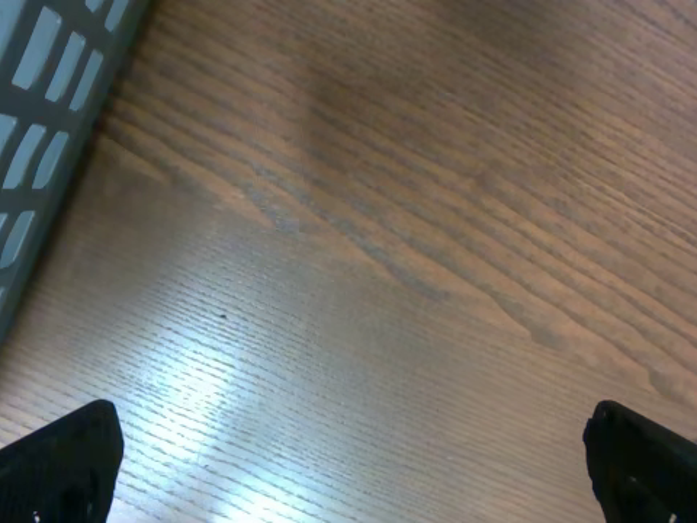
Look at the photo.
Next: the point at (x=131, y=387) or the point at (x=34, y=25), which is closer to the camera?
The point at (x=34, y=25).
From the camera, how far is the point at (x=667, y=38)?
0.264 metres.
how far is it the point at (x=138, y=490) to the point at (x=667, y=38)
0.395 metres.
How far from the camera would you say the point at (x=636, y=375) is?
0.282 metres.
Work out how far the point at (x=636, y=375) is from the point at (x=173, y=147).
0.298 metres.
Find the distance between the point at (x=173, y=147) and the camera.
0.249 metres.
